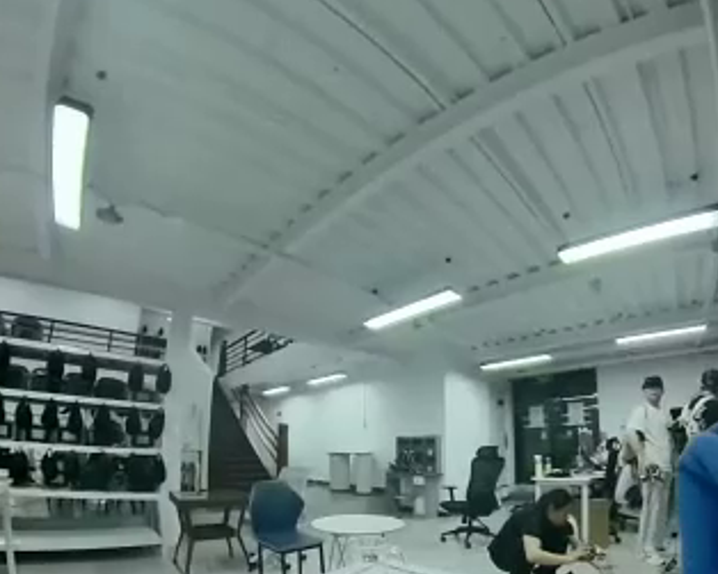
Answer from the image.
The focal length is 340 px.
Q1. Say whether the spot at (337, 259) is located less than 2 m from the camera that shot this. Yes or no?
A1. no

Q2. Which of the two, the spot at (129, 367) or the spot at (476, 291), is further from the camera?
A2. the spot at (476, 291)

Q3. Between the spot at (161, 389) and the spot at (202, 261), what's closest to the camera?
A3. the spot at (161, 389)

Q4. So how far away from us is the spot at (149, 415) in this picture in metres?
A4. 2.92 m

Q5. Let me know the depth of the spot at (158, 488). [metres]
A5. 2.71 m

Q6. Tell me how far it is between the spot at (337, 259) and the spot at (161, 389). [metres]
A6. 2.07 m

